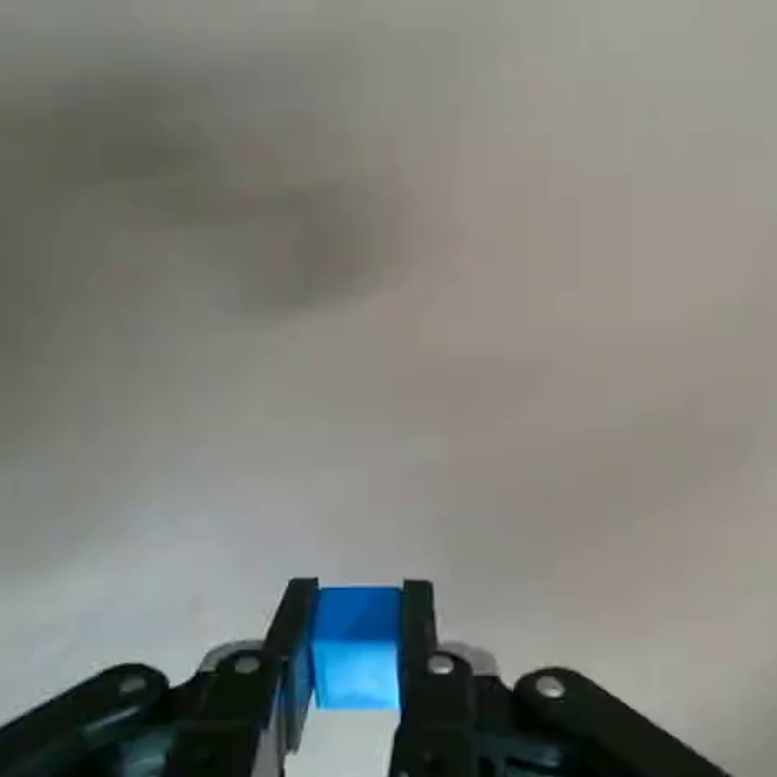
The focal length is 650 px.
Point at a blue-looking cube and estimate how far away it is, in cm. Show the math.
Location: (355, 620)
Opposite edges: (356, 587), (356, 708)
Size in pixels = 708 - 587 = 121 px
Actual size ~ 2.5 cm
Distance = focal length * actual size / size in pixels = 650 * 2.5 / 121 = 13.4 cm
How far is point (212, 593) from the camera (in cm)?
23.5
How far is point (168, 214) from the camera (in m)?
0.178
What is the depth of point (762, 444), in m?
0.296
